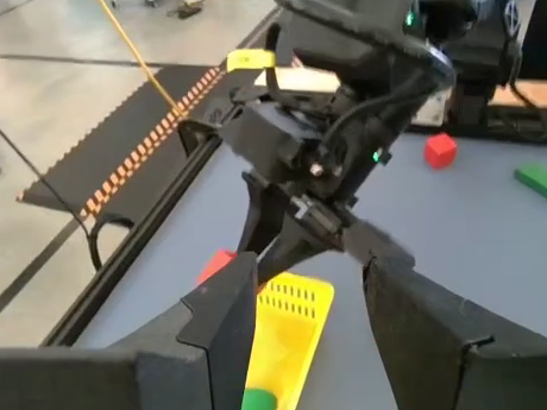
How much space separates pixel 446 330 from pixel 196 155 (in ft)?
1.885

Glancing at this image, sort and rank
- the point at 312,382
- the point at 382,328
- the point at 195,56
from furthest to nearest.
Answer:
the point at 195,56, the point at 312,382, the point at 382,328

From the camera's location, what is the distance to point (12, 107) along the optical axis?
2.864m

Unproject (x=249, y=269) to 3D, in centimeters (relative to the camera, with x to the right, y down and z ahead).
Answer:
(-0.6, 1.6, 9.4)

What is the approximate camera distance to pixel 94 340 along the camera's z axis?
0.423 meters

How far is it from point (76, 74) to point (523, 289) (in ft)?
11.436

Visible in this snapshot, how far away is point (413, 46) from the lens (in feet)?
0.610

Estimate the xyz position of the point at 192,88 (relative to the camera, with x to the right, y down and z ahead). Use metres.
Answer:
(-0.557, -0.797, 2.639)

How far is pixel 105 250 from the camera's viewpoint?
1562 millimetres

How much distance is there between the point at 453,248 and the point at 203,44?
3.116 metres

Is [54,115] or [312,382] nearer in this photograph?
[312,382]

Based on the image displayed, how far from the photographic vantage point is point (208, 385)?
0.061m

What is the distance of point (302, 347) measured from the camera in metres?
0.378

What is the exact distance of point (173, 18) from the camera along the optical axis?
367.4 centimetres

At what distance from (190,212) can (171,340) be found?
0.489 meters

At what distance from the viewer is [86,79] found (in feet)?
9.871

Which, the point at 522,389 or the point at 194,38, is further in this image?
the point at 194,38

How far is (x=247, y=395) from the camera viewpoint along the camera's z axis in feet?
1.110

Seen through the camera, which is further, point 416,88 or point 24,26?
point 24,26

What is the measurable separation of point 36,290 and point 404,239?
1.672m

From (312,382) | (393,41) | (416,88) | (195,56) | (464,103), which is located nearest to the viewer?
(393,41)

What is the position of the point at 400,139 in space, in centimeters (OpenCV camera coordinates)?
(19.2, -9.9, 58.3)

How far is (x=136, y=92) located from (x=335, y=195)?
2.794 m
